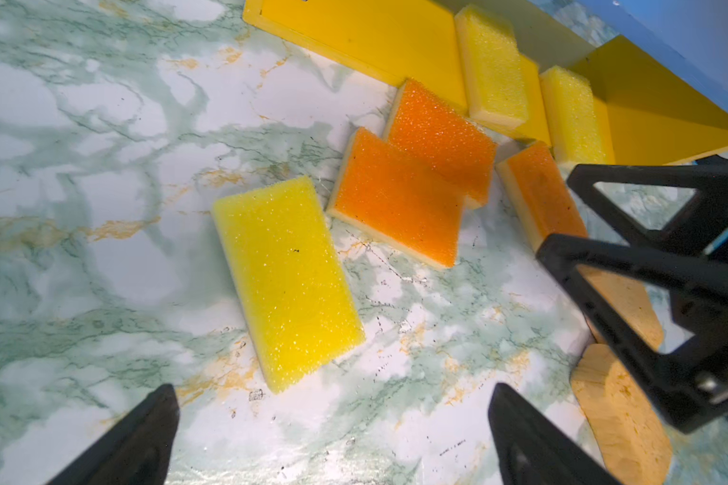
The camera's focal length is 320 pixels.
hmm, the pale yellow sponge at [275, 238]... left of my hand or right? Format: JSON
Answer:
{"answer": "left"}
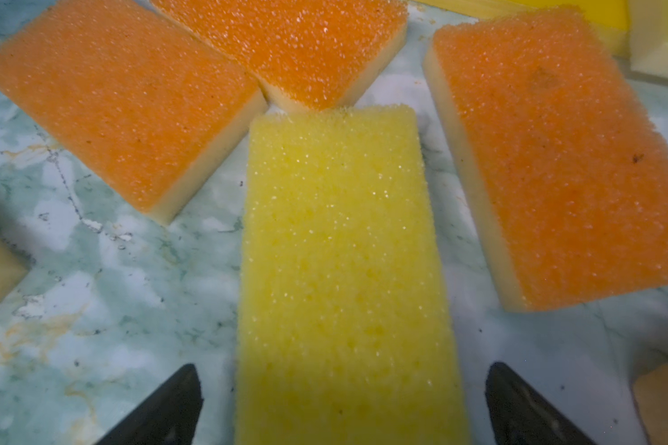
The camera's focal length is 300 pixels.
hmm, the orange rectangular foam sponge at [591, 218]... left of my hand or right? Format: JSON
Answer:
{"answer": "right"}
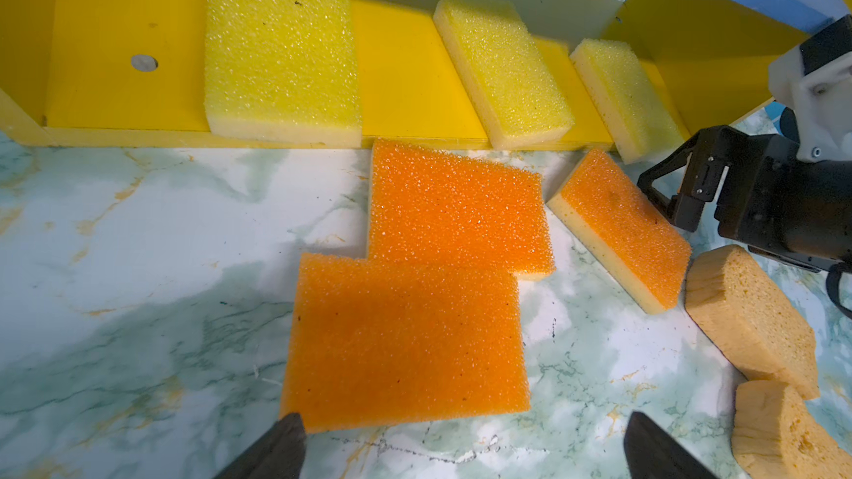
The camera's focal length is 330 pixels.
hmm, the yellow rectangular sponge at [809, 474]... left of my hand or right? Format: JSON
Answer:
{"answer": "right"}
